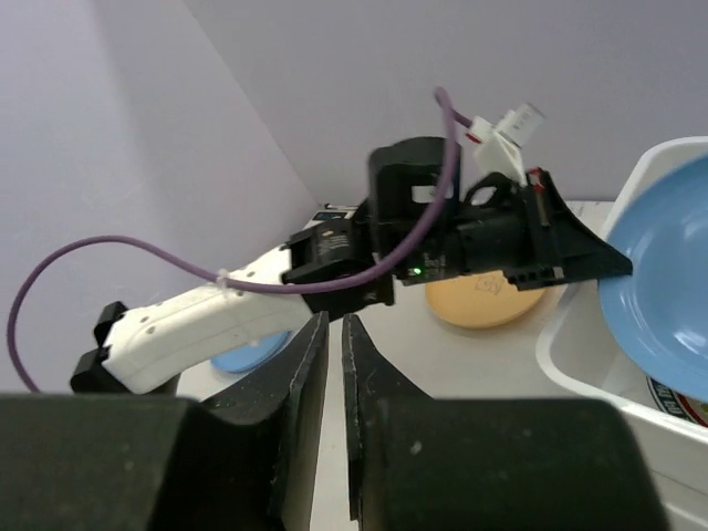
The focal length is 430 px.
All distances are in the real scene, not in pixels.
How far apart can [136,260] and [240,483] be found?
926mm

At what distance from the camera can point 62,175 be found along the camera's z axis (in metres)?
0.761

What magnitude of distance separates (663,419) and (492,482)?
1.174 feet

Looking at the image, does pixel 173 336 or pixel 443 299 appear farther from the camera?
pixel 443 299

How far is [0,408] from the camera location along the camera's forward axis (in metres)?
0.034

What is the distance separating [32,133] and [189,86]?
0.308 metres

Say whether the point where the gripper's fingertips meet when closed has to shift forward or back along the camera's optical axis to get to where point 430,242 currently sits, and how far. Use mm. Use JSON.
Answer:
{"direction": "forward", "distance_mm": 200}

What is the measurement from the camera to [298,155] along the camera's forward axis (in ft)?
3.489

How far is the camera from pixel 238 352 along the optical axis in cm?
86.4

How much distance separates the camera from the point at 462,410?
0.033m

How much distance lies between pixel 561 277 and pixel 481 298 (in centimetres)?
31.7

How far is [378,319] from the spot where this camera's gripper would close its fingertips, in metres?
0.608

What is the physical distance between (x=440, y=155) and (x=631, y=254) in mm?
208

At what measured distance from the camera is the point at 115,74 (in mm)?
802

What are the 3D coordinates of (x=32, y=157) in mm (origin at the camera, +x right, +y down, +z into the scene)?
(-547, -195, 727)

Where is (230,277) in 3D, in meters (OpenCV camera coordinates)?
(-0.107, 0.004, 0.375)

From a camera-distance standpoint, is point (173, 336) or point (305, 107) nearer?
point (173, 336)

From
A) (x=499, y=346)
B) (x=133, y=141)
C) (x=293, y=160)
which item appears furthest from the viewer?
(x=293, y=160)

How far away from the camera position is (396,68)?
0.738 metres

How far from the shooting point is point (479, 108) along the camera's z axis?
713 millimetres

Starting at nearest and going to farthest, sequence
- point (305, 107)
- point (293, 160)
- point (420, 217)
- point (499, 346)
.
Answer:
1. point (420, 217)
2. point (499, 346)
3. point (305, 107)
4. point (293, 160)

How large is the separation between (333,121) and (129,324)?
26.20 inches

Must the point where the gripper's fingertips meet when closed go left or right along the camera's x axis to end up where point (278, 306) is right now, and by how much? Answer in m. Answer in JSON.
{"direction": "left", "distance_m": 0.056}

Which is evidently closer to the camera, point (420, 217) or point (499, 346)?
point (420, 217)

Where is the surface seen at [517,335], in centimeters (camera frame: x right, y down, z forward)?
(22.6, 8.8, 60.1)

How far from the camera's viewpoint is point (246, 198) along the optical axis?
3.368ft

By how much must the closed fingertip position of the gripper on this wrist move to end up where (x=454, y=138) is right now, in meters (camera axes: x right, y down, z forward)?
(0.078, -0.113, 0.162)
